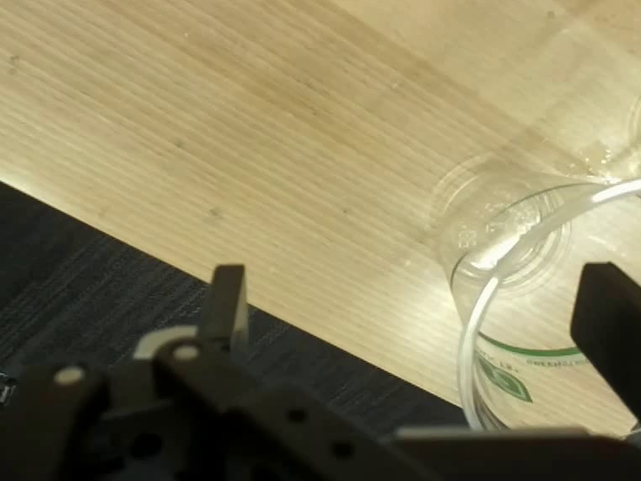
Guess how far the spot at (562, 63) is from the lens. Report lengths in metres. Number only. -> 0.245
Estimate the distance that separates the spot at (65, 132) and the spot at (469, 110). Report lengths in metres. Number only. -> 0.159
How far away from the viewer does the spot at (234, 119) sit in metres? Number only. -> 0.243
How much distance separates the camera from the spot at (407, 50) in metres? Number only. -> 0.239
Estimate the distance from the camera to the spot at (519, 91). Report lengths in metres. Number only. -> 0.248
